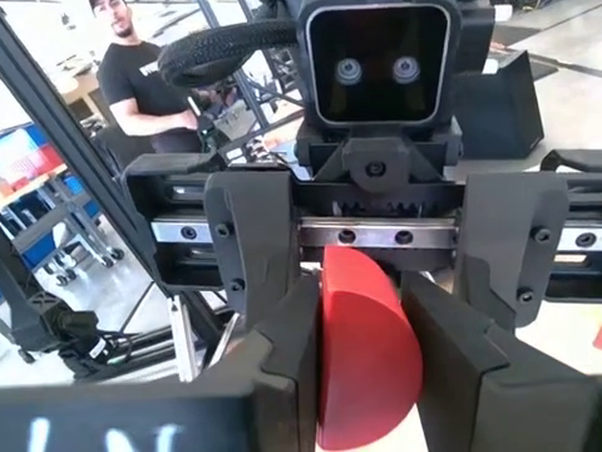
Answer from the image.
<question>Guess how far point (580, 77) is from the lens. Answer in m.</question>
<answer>Depth: 2.991m.</answer>
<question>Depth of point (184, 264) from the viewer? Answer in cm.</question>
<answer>17.6cm, roughly.</answer>
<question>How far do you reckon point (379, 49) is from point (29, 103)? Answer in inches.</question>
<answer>Roughly 19.5in in a straight line.</answer>
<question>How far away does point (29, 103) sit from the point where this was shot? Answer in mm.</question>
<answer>Approximately 486mm.</answer>
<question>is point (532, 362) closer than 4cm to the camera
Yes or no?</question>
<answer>no</answer>
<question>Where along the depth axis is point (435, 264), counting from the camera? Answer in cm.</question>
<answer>Somewhere near 14.7cm.</answer>
